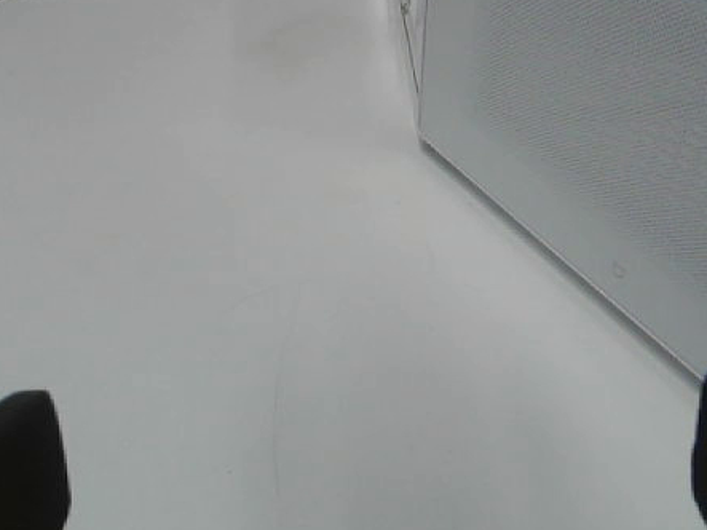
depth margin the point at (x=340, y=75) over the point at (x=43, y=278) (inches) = 4.9
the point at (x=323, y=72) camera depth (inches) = 24.2
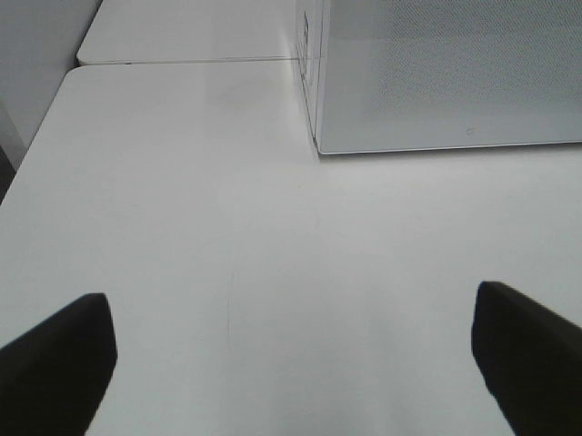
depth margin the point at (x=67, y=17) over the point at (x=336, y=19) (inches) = 11.2
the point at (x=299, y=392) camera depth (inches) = 14.2
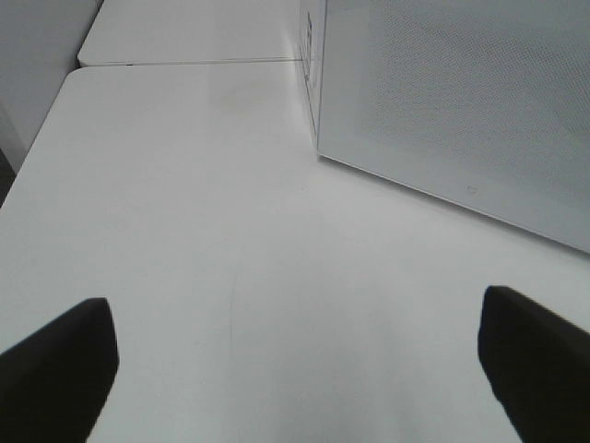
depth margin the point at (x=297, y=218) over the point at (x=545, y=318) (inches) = 15.5
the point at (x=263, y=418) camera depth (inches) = 13.8
